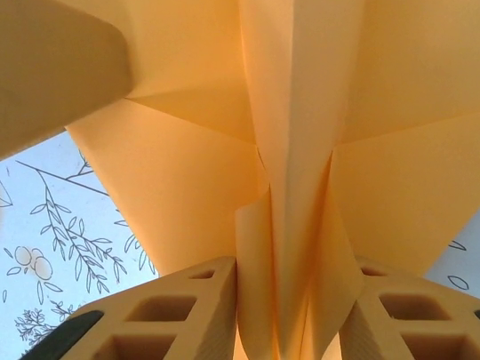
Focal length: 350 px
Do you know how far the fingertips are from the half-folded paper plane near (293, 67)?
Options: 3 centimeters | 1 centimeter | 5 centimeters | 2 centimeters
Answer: 5 centimeters
